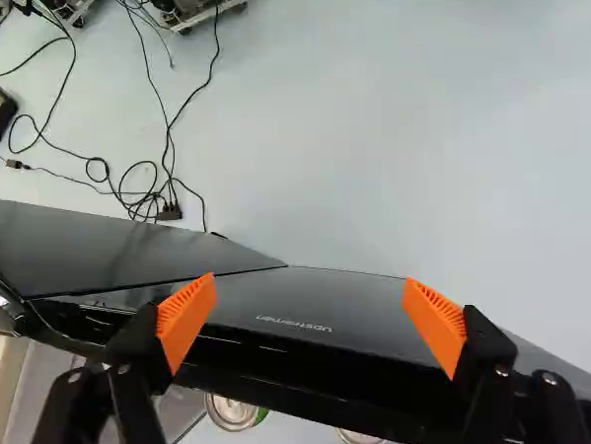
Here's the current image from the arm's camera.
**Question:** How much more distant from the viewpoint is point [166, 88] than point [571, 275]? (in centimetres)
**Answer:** 62.3 cm.

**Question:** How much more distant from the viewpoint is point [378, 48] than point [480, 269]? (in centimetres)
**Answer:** 23.5 cm.

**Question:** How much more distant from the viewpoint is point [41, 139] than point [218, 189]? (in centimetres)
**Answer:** 41.2 cm.

